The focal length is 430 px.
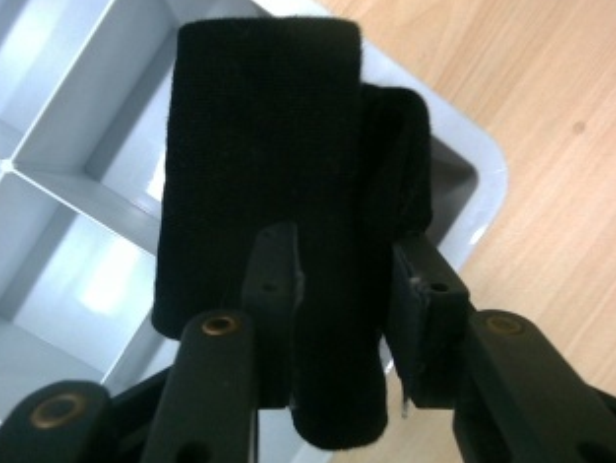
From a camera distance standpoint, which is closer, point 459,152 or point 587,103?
point 459,152

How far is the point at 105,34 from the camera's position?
13.1 centimetres

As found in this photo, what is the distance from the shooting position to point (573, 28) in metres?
0.201

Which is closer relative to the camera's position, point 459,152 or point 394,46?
point 459,152

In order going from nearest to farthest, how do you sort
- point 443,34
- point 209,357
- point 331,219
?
point 209,357 < point 331,219 < point 443,34

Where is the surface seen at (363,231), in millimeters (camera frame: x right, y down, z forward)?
(12, 0, 95)

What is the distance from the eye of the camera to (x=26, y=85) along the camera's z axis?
0.171m

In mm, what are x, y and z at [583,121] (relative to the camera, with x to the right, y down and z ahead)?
(132, -53, 207)

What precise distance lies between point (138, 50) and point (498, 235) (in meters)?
0.179

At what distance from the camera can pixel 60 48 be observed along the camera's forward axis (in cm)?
17.1

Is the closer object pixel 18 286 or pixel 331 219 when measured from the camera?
pixel 331 219

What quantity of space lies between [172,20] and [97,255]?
103 mm

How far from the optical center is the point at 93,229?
0.182 m

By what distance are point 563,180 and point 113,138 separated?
0.688 feet

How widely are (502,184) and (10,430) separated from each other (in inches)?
4.68

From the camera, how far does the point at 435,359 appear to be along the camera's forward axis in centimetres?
7.7

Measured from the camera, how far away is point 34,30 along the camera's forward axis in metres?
0.169

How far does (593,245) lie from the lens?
21.6cm

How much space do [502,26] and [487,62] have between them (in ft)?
0.057

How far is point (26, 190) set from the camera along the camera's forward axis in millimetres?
144

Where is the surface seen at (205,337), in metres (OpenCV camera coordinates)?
(-0.016, 0.017, 0.067)

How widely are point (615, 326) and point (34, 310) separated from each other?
11.07 inches

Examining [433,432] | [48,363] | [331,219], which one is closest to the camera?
[331,219]
